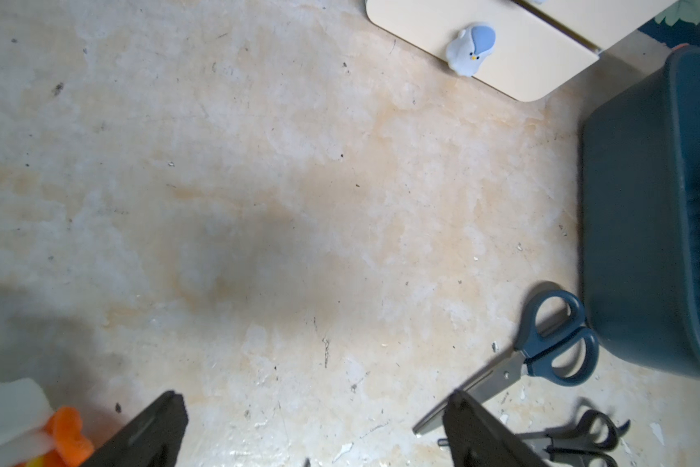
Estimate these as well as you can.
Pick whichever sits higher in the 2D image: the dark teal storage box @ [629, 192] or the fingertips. The dark teal storage box @ [629, 192]
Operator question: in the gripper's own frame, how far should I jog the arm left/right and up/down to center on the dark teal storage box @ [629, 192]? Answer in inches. Right: 9.2 in and up: 1.2 in
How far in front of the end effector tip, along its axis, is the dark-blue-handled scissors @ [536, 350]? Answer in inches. Around 3.4 in
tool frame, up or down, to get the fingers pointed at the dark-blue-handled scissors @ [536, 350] Down
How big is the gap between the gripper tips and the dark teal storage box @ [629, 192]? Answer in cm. Around 27.3 cm
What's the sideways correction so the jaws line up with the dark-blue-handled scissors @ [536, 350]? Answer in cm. Right: 15.8 cm
